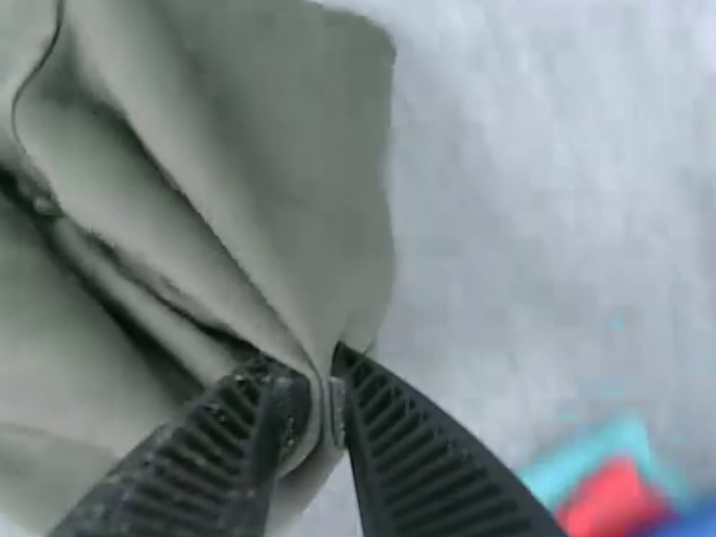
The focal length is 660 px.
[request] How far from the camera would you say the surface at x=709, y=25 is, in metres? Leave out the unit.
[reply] 0.244
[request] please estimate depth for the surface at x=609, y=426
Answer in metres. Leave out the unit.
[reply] 0.252
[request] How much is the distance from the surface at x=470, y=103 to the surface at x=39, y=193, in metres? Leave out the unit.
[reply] 0.147
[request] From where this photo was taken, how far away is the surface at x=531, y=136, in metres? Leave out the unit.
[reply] 0.243
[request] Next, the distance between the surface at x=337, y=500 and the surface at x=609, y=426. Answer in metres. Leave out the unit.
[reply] 0.110
